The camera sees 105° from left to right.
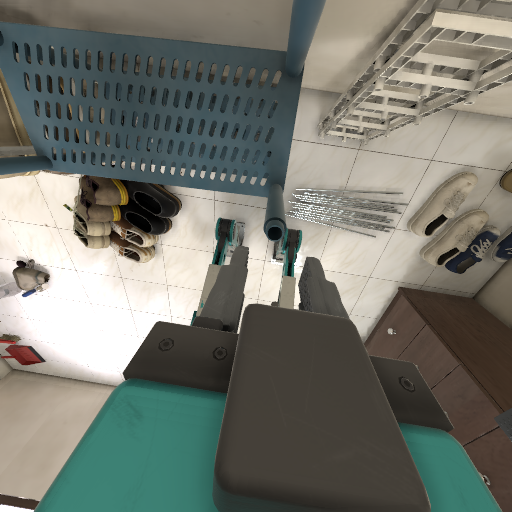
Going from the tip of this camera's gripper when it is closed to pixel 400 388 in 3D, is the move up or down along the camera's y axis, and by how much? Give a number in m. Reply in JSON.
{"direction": "down", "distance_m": 0.033}

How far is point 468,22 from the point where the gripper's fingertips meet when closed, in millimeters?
379

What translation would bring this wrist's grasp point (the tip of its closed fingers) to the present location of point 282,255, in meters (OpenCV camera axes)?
(0.083, -0.010, 0.568)

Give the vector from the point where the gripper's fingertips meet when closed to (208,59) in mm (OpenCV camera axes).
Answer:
(-90, -321, 155)

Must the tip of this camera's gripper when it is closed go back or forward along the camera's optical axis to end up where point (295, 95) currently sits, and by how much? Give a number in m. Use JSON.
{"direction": "forward", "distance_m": 0.168}

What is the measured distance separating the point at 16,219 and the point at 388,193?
78.15 inches

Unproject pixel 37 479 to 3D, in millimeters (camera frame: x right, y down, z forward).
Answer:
(-1637, 1674, 1473)

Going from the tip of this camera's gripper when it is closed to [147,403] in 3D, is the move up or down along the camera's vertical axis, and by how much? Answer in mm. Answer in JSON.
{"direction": "down", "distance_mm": 29}

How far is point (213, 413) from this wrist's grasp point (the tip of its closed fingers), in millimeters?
115

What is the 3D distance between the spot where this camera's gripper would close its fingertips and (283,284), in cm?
37.9

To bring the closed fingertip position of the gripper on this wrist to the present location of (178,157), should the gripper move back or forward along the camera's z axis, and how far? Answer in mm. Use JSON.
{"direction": "forward", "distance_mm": 232}

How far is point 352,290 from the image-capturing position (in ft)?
3.833

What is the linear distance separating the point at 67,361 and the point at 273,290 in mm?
2182

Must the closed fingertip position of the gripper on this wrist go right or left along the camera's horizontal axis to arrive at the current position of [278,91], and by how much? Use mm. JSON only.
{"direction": "right", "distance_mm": 22}

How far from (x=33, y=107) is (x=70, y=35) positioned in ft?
0.498

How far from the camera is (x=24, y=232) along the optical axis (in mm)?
1172

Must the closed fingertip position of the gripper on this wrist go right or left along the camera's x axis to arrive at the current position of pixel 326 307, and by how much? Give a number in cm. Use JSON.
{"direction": "right", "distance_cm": 2.2}

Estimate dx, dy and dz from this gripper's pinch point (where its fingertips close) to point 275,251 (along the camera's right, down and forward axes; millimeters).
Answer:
(81, -30, 811)

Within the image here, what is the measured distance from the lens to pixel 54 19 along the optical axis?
18.54 inches

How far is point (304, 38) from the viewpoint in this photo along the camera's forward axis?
19.5 centimetres
